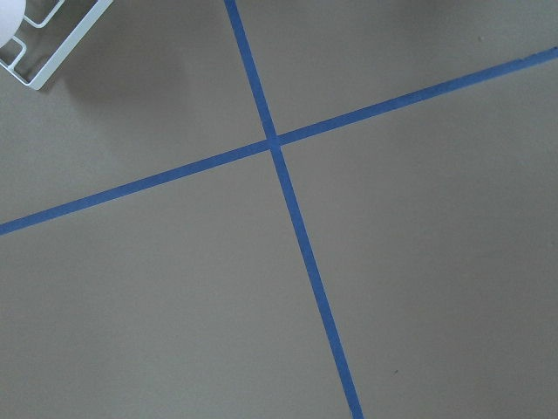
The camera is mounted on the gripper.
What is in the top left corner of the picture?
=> A white rack-like object with a rounded white part, partly cut off
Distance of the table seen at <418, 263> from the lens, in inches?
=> About 14.3 in.
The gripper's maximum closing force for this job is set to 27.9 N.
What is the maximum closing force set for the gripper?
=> The maximum closing force is set to 27.9 N.
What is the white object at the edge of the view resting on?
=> The plain grey surface
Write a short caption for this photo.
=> Blue lines crossing on a grey surface
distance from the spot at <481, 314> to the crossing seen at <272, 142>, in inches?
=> About 9.5 in.
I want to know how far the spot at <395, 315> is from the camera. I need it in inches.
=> About 14.3 in.
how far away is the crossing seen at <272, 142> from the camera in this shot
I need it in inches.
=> About 14.8 in.
